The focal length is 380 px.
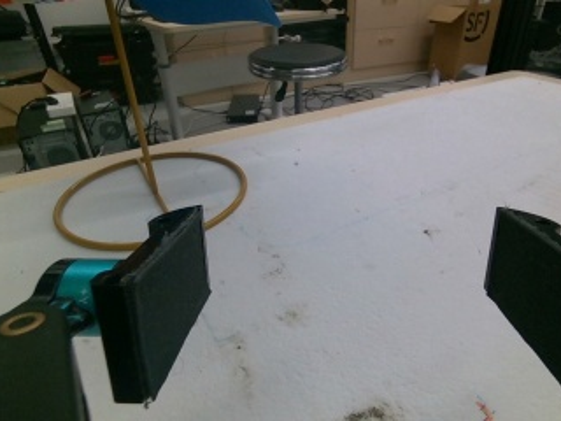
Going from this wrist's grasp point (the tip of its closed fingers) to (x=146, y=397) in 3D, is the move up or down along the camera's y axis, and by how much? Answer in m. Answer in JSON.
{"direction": "down", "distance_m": 0.026}

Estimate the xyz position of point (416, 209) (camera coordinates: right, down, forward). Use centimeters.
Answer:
(11.3, -0.1, 30.6)

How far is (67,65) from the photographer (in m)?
2.441

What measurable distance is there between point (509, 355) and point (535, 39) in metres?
3.929

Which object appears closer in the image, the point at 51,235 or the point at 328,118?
the point at 51,235

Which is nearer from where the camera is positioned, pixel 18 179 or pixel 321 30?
pixel 18 179

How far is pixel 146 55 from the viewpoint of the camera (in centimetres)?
249.1

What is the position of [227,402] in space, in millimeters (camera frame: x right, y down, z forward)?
(-25, 91, 183)

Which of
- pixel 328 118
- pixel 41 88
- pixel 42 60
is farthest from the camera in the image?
pixel 42 60

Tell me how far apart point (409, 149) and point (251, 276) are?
24.3 centimetres

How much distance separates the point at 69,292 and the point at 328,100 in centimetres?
264.1

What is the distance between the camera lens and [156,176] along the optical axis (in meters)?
0.379

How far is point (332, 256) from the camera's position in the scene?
265 mm

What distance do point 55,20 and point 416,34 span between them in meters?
2.521

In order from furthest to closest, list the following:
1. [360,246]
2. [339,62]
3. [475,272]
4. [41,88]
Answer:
[41,88] > [339,62] > [360,246] > [475,272]

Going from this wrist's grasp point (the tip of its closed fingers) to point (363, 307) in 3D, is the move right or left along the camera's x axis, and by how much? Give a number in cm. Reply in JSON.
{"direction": "right", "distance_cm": 3.1}

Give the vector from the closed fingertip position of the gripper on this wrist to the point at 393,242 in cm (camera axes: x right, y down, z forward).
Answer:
(6.4, 1.6, 16.0)

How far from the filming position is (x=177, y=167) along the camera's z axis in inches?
15.44

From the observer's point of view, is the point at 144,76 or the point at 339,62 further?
the point at 144,76

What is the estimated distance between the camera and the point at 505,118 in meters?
0.469

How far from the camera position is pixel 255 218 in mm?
311

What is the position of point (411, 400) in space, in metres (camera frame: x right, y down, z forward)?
(0.062, 0.090, 0.175)

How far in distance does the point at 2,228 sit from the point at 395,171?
0.338 metres

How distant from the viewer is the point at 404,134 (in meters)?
0.440

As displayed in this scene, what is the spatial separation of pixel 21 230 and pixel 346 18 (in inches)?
110.61

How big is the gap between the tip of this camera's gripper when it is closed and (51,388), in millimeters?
80

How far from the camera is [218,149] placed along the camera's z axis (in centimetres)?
42.5
